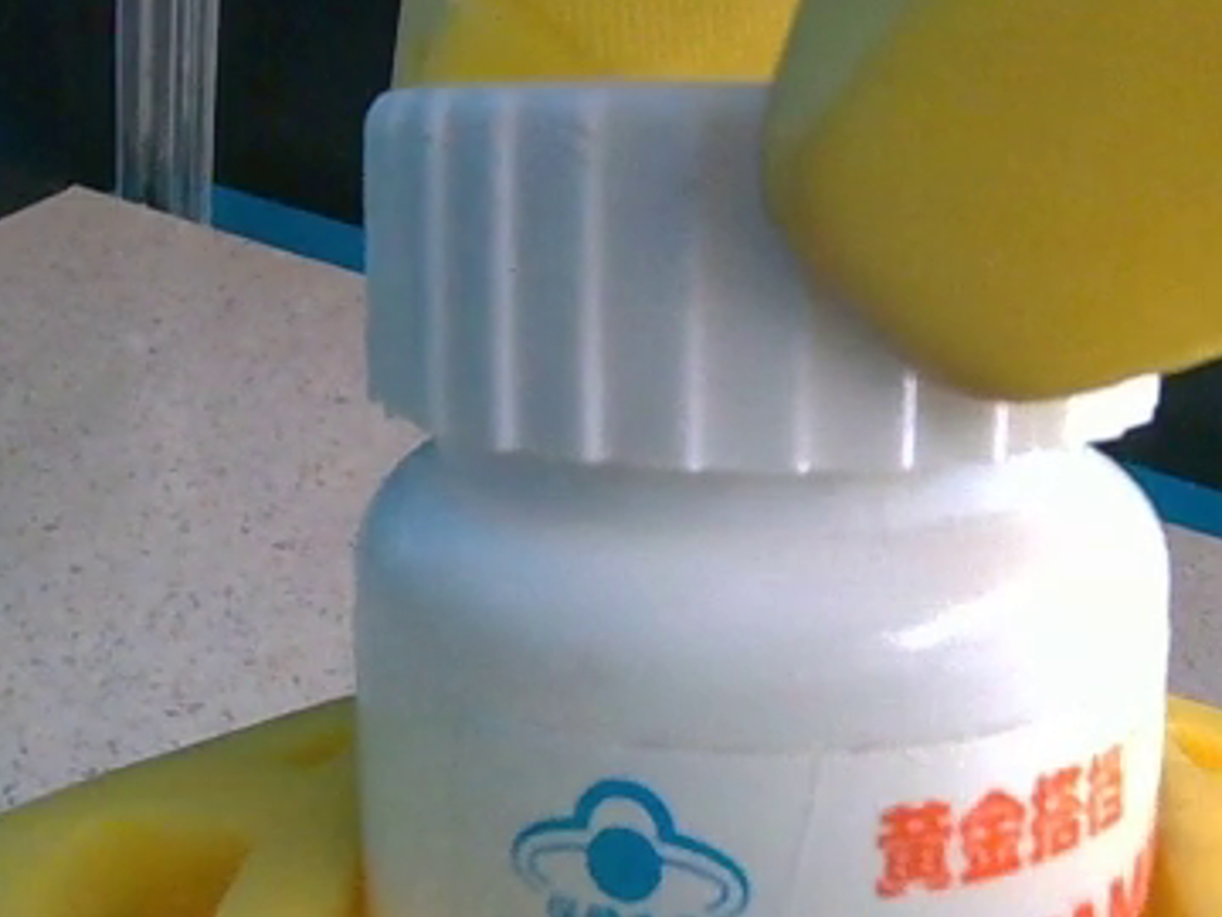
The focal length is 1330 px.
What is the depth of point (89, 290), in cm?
62.5
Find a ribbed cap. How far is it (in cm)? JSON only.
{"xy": [633, 280], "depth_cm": 5.4}
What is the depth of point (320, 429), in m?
0.559
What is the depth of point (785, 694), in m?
0.054
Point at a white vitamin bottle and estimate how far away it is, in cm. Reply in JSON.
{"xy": [734, 755], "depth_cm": 5.4}
